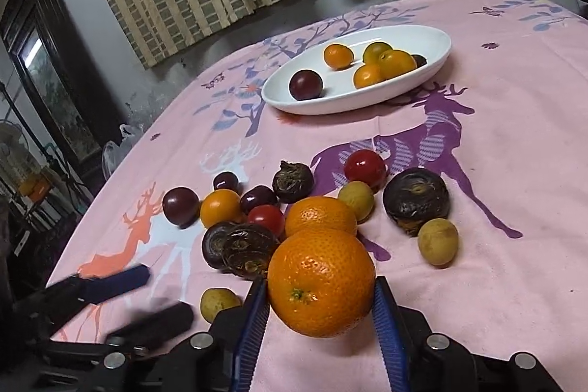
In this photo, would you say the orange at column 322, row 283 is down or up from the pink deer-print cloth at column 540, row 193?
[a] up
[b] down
[b] down
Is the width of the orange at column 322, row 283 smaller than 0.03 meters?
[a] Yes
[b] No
[b] No
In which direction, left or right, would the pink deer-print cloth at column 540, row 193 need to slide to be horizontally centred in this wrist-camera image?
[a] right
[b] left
[b] left
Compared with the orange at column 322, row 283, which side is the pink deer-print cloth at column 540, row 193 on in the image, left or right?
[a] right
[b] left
[a] right
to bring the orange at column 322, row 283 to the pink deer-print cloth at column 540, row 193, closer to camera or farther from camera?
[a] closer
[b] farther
[b] farther
